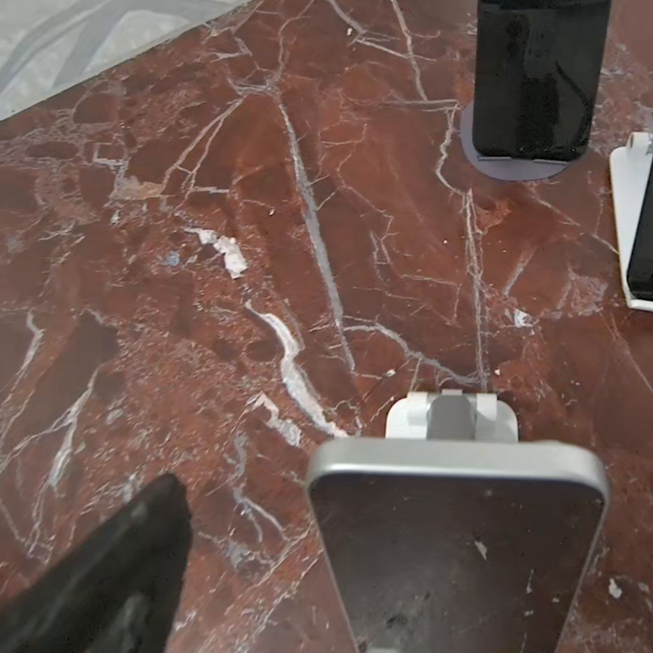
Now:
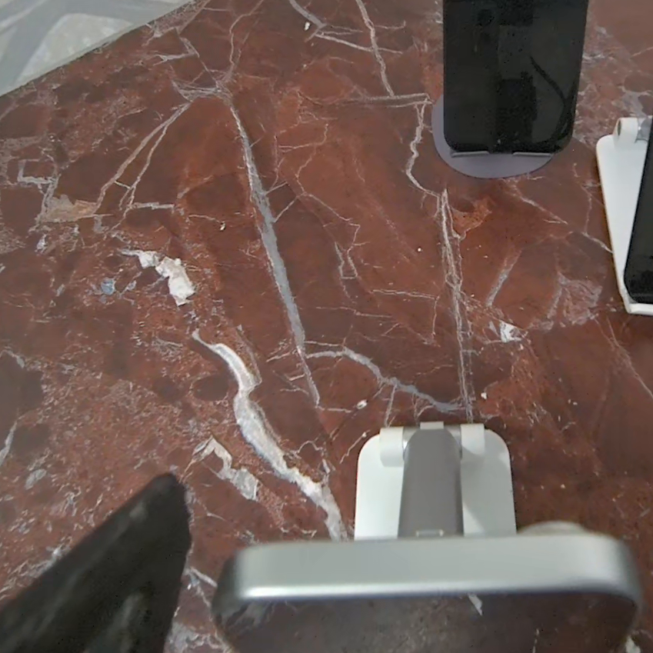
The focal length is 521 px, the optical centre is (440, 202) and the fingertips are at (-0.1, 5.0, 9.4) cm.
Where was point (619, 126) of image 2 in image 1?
[632, 139]
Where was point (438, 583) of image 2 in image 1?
[465, 470]
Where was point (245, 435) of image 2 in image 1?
[290, 392]
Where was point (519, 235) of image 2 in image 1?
[535, 234]
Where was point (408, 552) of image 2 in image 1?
[446, 450]
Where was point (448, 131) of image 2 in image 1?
[476, 135]
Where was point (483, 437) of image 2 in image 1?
[495, 405]
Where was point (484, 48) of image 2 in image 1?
[510, 61]
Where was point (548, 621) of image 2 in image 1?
[541, 506]
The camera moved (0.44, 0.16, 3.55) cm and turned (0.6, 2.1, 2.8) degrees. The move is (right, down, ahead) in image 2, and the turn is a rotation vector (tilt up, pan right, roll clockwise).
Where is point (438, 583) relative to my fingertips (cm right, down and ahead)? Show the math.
Same point in image 1: (465, 470)
Lens distortion: small
Corrected for the turn = (465, 470) rotated by (-0.6, -2.1, -2.8) degrees = (459, 475)
Shift in y = 475 - 583 = -108 px
Pixels from centre = 475 - 202 = 273 px
Depth = (focal length × move down - pixels from centre × move ahead) / shift = (521 × 0.16 - 273 × 3.55) / (-108) = (83.36 - 969.15) / (-108) = -885.79 / (-108) = 8.2 cm
Right of the camera ≈ 0.0 cm
Down from the camera ≈ 5.6 cm
Offset = (right, down, depth) - fingertips = (0.0, 5.6, 8.2) - (-0.1, 5.0, 9.4) = (0.1, 0.6, -1.2) cm
Would closing now pinch that exact spot? yes
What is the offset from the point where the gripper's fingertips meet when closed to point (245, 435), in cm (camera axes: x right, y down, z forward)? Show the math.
Same point in image 1: (290, 392)
Lens distortion: small
Corrected for the turn = (290, 392) rotated by (-0.6, -2.1, -2.8) degrees = (278, 408)
Shift in x = 278 - 245 = 33 px
Pixels from centre = 278 - 440 = -162 px
Depth = (focal length × move right - pixels from centre × move ahead) / shift = (521 × 0.44 - (-162) × 3.55) / 33 = (229.24 - (-575.1)) / 33 = 804.34 / 33 = 24.4 cm
Right of the camera ≈ -9.1 cm
Down from the camera ≈ 10.2 cm
Offset = (right, down, depth) - fingertips = (-9.1, 10.2, 24.4) - (-0.1, 5.0, 9.4) = (-9.0, 5.2, 15.0) cm
Would closing now pinch that exact spot? no
